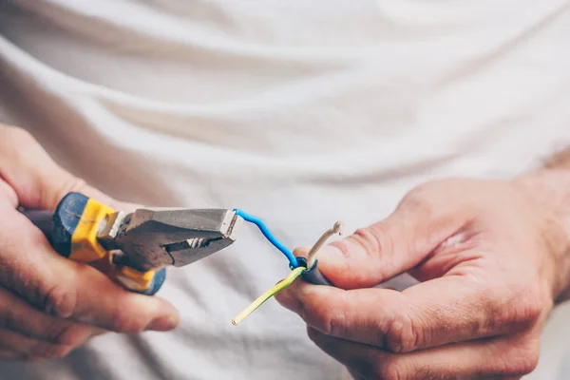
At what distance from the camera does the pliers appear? About 13.4 in.
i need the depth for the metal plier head About 12.8 in.
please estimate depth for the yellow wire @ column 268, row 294 About 12.6 in.
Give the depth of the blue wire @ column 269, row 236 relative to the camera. About 12.7 in.
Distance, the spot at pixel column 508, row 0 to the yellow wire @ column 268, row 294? About 10.6 in.
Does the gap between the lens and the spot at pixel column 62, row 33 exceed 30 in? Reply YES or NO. NO.
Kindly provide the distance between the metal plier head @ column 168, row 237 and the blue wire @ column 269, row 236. About 1.7 in.
